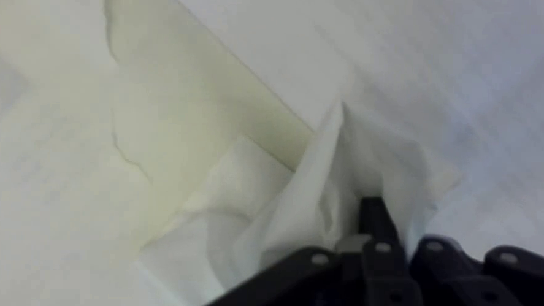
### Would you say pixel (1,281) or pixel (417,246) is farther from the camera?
pixel (1,281)

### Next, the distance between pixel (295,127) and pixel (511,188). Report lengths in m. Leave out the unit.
0.088

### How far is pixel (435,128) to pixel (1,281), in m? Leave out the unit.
0.167

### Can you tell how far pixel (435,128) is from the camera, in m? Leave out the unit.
0.165

